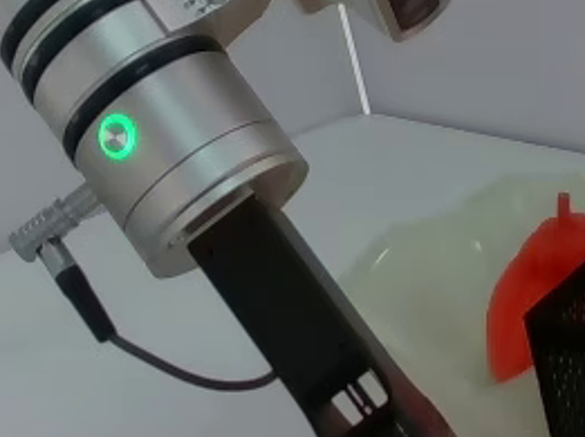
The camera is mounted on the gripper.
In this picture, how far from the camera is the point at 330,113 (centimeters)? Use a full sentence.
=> The depth of the point at 330,113 is 108.3 centimeters.
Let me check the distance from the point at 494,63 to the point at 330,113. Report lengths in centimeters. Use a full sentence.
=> Between the point at 494,63 and the point at 330,113, the distance is 20.1 centimeters.
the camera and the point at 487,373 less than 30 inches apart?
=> Yes
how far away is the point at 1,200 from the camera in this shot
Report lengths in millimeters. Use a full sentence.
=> From the lens, the point at 1,200 is about 982 millimeters away.
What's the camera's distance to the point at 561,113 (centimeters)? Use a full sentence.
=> The distance between the lens and the point at 561,113 is 87.0 centimeters.
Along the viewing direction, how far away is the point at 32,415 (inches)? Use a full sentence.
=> The estimated depth of the point at 32,415 from the camera is 27.1 inches.
